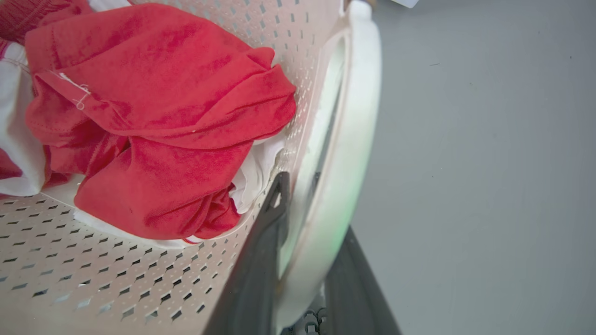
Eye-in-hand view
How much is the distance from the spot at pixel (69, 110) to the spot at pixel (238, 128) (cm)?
Approximately 13.0 cm.
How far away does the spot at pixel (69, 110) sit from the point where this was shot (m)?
Roughly 0.165 m.
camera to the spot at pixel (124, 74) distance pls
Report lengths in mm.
Around 166 mm.
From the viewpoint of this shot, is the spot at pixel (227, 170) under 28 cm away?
Yes
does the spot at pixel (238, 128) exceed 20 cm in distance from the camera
No
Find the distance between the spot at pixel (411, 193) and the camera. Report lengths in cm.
34.1 cm or so.
